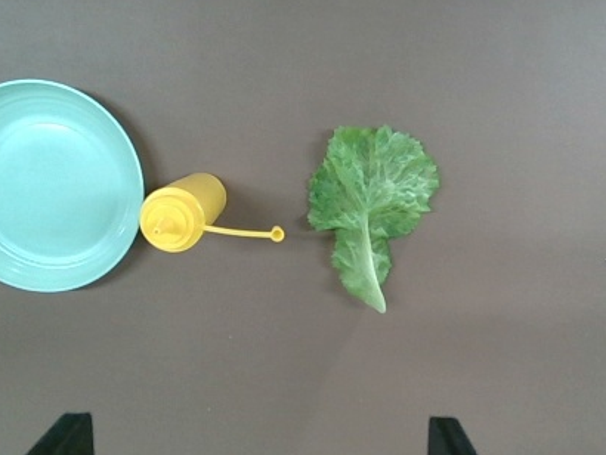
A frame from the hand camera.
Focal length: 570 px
<question>Looking at this photo, which direction (right or left) should the gripper shift to line up with the lettuce leaf?</question>
<answer>Right</answer>
<question>Which way does the yellow squeeze bottle need to move, left or right, to be horizontally centred in the photo?</question>
<answer>Right</answer>
<question>Avoiding the yellow squeeze bottle: gripper up or down in frame?</question>
<answer>Down</answer>
